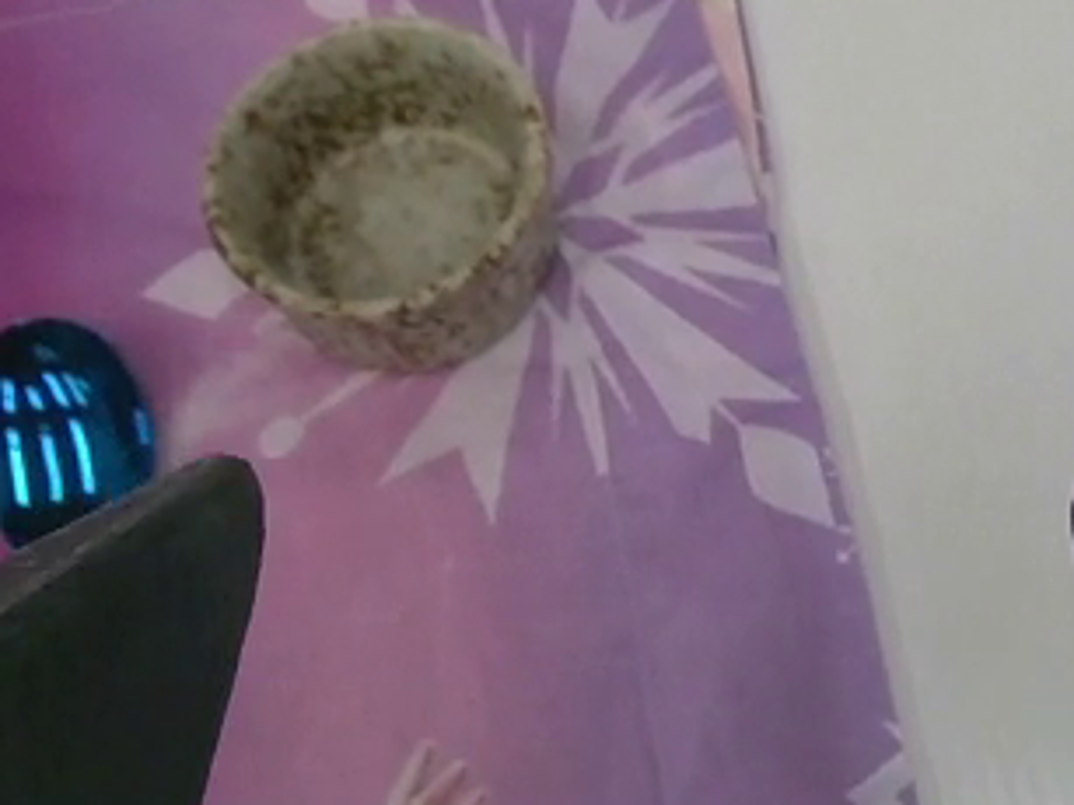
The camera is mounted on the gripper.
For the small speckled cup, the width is 6.8 cm.
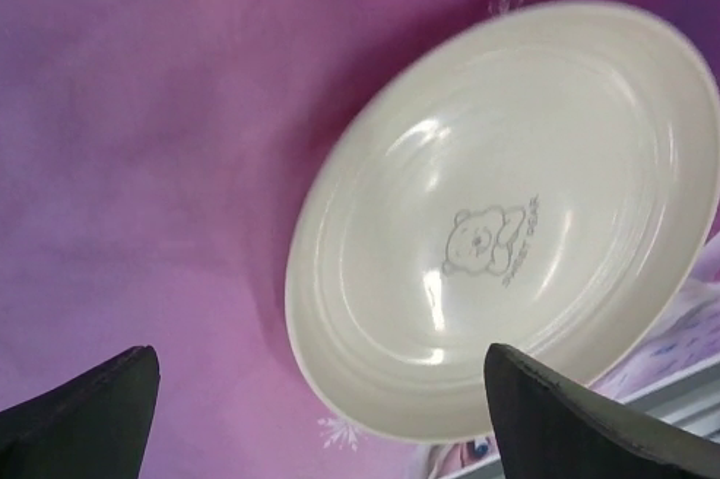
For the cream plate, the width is 19.4 cm.
